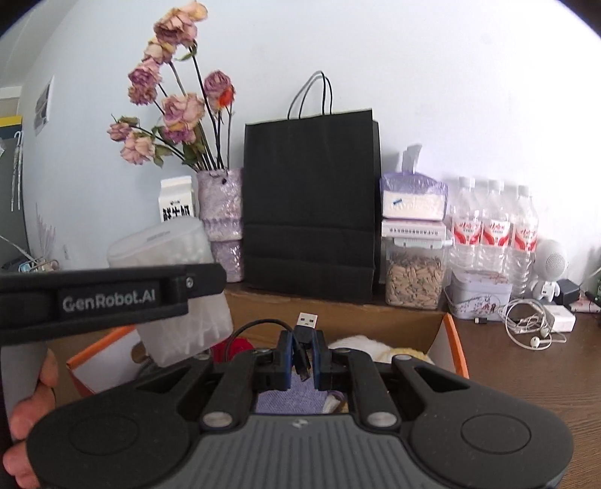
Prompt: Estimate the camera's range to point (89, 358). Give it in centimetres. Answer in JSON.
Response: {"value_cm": 20.5}

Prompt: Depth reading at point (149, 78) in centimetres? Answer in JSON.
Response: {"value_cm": 36.3}

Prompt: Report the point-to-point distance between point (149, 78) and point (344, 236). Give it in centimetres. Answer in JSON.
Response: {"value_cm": 46.7}

